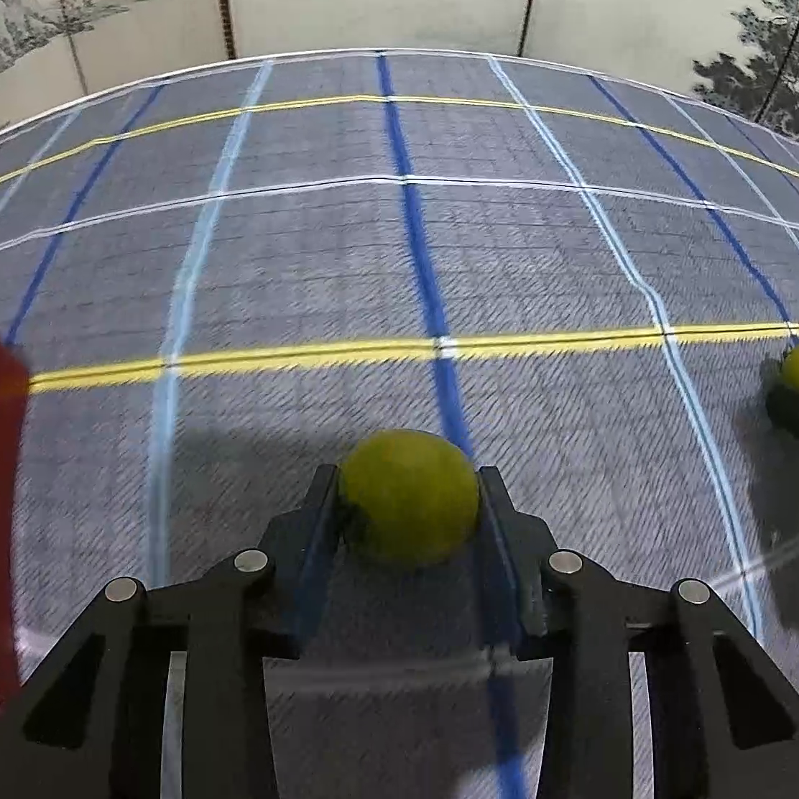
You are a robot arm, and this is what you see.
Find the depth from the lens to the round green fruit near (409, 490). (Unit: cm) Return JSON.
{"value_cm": 9.4}
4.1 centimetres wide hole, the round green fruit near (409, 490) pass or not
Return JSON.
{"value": true}
